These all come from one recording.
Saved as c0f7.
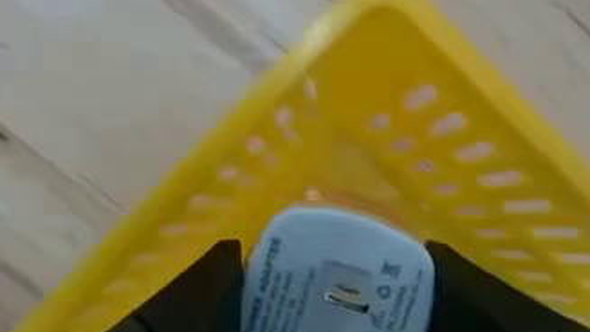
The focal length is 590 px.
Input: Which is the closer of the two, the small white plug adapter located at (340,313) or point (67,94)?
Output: the small white plug adapter located at (340,313)
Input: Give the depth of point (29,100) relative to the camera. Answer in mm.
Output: 145 millimeters
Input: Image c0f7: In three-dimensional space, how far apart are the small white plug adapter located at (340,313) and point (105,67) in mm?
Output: 90 millimeters
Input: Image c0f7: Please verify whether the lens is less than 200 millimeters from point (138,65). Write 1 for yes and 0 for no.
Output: 1
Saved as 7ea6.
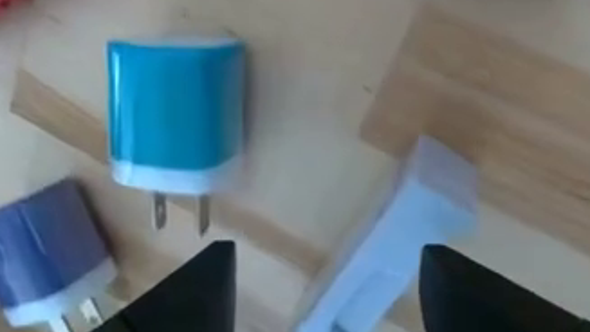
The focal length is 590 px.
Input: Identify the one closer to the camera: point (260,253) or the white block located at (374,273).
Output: the white block located at (374,273)
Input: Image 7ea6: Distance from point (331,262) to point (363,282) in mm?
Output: 33 millimeters
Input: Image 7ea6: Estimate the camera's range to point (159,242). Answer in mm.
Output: 180 millimeters
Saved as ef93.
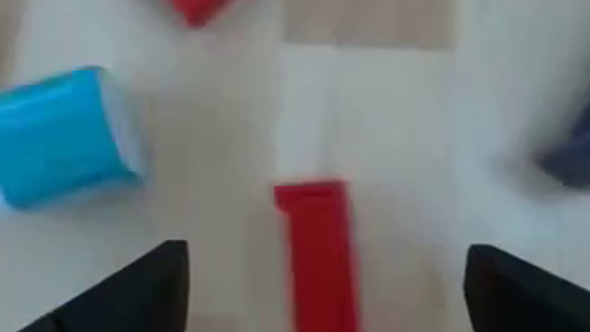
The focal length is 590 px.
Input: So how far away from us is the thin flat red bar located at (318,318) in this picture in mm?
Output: 118 millimeters
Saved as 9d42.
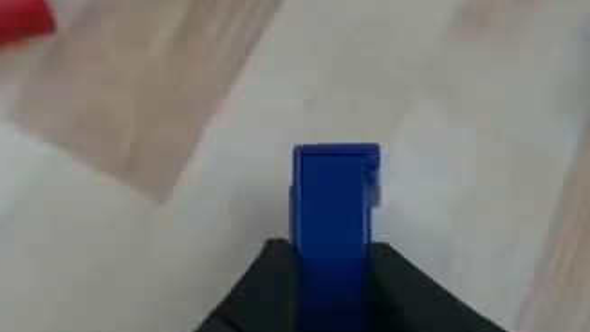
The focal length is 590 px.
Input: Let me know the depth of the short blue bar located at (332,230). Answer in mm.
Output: 104 millimeters
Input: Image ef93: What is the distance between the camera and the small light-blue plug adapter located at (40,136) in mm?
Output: 128 millimeters
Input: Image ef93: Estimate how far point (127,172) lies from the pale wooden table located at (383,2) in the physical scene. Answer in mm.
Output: 80 millimeters
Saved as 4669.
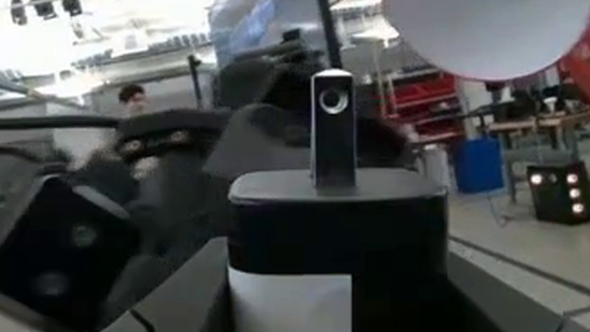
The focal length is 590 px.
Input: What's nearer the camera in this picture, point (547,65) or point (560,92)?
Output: point (547,65)
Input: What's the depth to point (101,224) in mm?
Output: 186 millimeters
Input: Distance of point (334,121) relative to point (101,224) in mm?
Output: 121 millimeters
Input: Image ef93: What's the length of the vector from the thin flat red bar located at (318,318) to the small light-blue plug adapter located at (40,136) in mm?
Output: 72 millimeters
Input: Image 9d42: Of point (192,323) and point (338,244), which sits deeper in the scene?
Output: point (192,323)
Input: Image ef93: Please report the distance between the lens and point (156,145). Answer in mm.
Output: 156 millimeters
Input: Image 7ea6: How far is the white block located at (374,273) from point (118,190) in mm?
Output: 91 millimeters
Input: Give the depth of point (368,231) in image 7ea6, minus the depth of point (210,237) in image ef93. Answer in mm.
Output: -28 millimeters
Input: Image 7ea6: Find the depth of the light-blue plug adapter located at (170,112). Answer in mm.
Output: 132 millimeters
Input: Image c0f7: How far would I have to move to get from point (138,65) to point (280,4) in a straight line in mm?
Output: 39 millimeters
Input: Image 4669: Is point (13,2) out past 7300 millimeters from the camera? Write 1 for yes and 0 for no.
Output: 0
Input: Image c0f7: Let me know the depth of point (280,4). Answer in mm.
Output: 147 millimeters
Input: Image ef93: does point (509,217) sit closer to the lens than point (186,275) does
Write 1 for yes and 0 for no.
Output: 0
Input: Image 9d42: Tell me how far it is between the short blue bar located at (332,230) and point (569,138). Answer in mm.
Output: 86 millimeters
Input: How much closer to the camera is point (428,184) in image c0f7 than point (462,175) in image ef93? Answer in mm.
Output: 21 millimeters
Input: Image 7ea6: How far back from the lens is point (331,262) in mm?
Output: 157 millimeters
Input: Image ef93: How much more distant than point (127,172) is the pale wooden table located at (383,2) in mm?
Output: 22 millimeters
